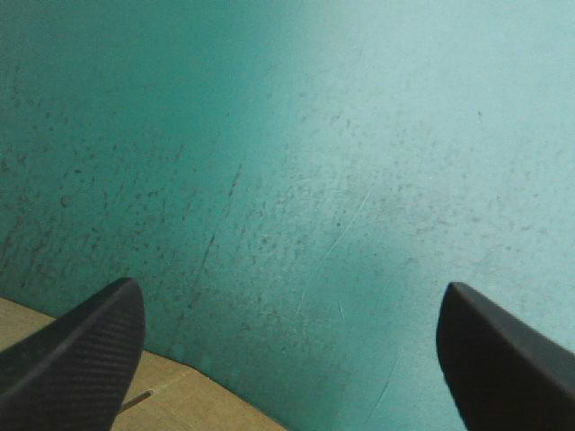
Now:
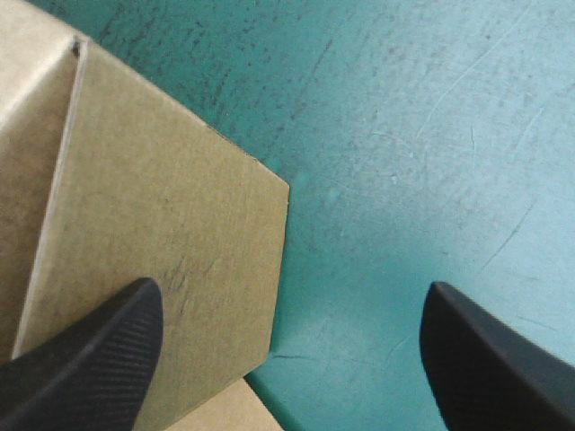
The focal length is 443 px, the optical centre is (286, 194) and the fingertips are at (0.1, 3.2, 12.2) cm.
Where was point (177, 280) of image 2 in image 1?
out of view
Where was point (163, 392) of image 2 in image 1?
out of view
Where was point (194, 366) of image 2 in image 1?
out of view
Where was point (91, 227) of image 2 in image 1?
out of view
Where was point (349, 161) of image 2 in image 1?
[245, 340]
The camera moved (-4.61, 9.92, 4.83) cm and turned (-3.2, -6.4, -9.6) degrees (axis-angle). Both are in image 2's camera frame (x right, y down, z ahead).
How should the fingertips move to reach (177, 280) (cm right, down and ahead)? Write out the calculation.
Same point in image 1: out of view, so can't triangulate
Depth: about 14.2 cm
Right of the camera = (x - centre x) * depth / focal length = (177 - 286) * 14.2 / 443 = -3.5 cm
Down from the camera = (y - centre y) * depth / focal length = (280 - 194) * 14.2 / 443 = 2.8 cm
From the fingertips = (right, down, depth) - fingertips = (-3.5, 2.8, 14.2) - (0.1, 3.2, 12.2) = (-3.6, -0.4, 2.0) cm
Between the fingers? no
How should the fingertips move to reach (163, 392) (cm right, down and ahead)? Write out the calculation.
Same point in image 1: out of view, so can't triangulate
Depth: about 14.2 cm
Right of the camera = (x - centre x) * depth / focal length = (163 - 286) * 14.2 / 443 = -3.9 cm
Down from the camera = (y - centre y) * depth / focal length = (392 - 194) * 14.2 / 443 = 6.3 cm
From the fingertips = (right, down, depth) - fingertips = (-3.9, 6.3, 14.2) - (0.1, 3.2, 12.2) = (-4.0, 3.1, 2.0) cm
Between the fingers? no
